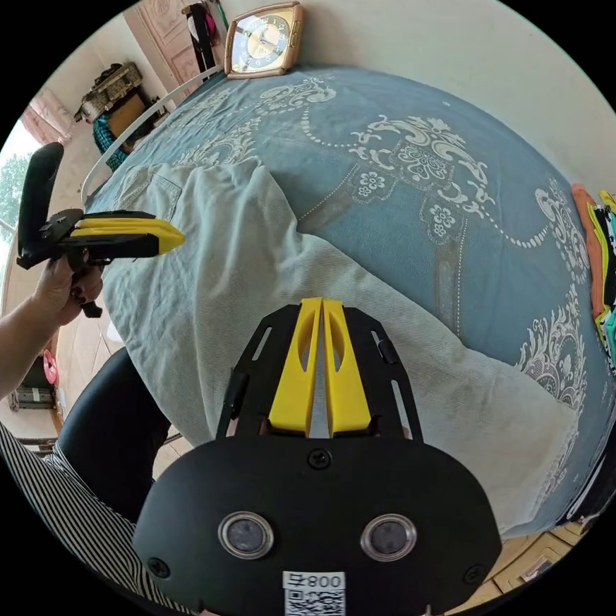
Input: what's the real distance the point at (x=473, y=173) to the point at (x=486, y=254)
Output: 194mm.
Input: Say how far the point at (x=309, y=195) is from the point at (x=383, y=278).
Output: 173mm.
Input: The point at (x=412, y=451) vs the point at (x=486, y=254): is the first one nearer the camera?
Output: Yes.
